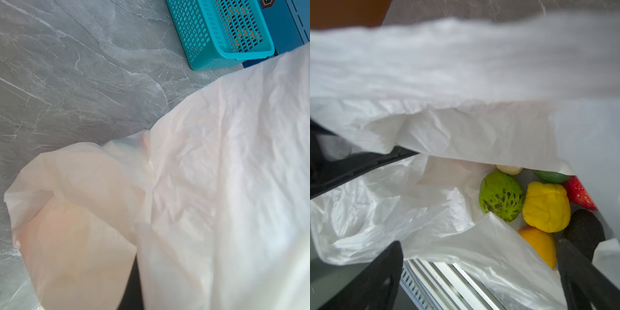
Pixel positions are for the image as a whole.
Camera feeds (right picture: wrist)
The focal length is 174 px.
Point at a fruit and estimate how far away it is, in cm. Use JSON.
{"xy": [501, 200], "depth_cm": 23.9}
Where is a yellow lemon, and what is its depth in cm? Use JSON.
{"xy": [546, 206], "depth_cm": 23.8}
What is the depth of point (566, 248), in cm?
8.4
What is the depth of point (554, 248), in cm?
24.0
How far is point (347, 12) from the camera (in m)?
0.464
